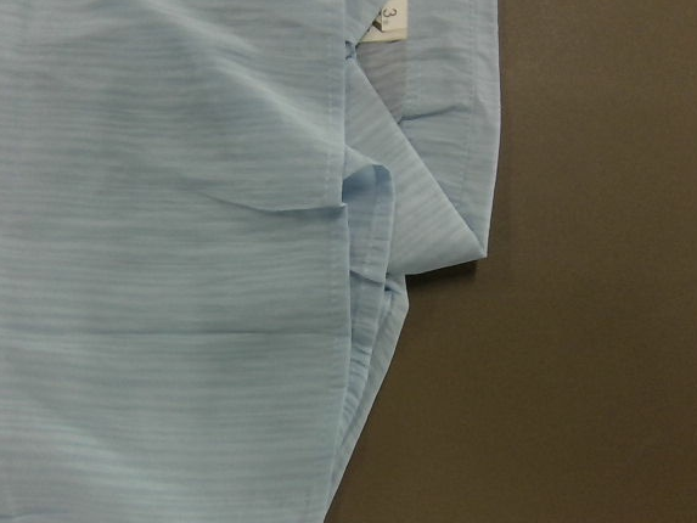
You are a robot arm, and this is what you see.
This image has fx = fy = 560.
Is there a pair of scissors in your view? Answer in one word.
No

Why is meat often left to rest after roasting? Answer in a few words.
So it keeps its juices

Depth to the spot located at (428, 196), please. Measure in centimeters.
24

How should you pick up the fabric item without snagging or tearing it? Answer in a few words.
Pinch an edge and lift gently

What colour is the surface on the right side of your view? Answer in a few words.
Dark brown

